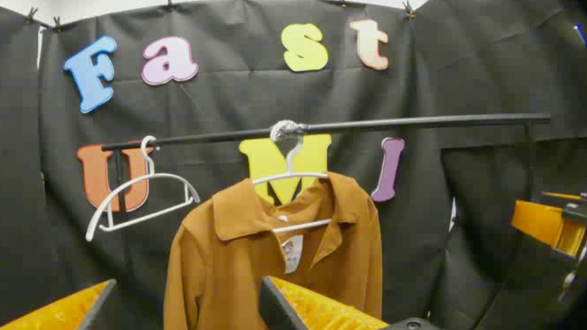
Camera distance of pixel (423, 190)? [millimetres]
1075 millimetres

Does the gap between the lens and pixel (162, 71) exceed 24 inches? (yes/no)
yes

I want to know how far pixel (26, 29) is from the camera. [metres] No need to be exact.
0.62 metres

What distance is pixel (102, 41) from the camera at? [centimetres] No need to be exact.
83 centimetres

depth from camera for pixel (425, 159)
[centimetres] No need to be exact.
108 centimetres

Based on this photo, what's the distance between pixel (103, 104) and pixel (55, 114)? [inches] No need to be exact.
8 inches

